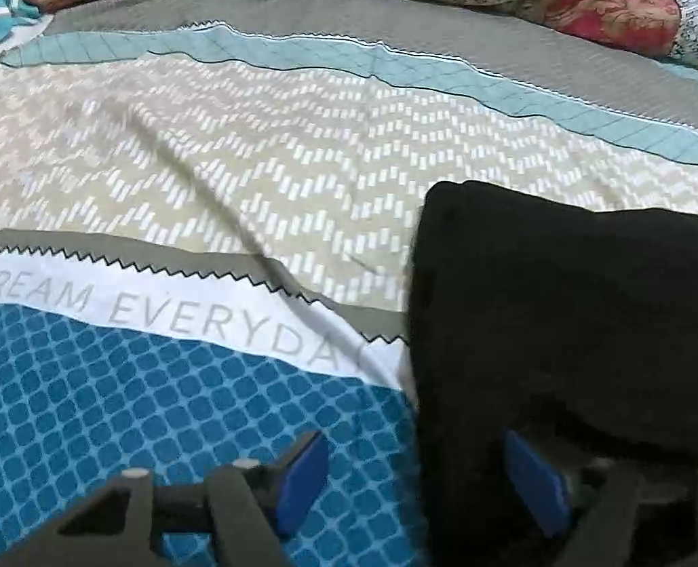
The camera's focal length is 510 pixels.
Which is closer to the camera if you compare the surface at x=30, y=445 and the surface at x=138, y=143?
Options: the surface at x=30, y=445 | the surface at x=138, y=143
the surface at x=30, y=445
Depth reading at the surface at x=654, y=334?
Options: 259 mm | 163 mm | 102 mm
163 mm
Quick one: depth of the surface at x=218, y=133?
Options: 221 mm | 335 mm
335 mm
